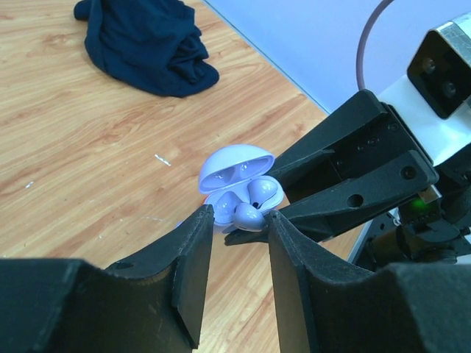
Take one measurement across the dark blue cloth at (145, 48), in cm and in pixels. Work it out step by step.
Actual size ≈ 19.2 cm
Edges: (86, 48), (205, 48)
Size in pixels = 205 - 86 = 119 px
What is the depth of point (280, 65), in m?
0.74
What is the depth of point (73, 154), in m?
0.35
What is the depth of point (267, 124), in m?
0.53
